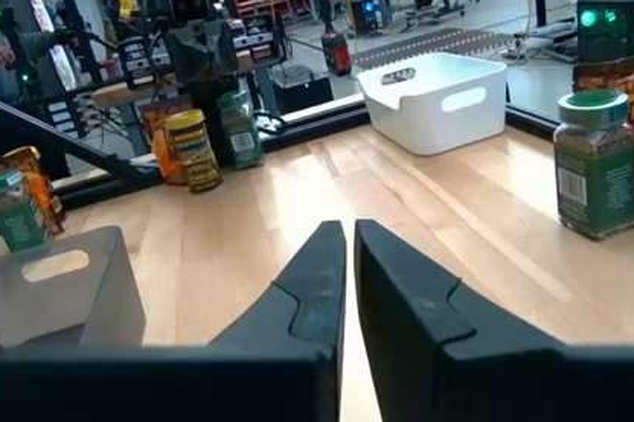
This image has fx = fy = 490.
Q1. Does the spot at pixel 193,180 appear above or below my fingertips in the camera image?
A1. The spot at pixel 193,180 appears above the fingertips in the camera image.

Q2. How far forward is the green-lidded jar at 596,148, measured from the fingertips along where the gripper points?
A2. 23.6 centimetres from the fingertips.

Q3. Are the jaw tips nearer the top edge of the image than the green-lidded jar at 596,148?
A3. No.

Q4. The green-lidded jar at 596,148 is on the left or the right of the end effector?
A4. Easy: right.

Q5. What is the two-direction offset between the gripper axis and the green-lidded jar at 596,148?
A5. Go 20.5 centimetres to the right and 6.1 centimetres down.

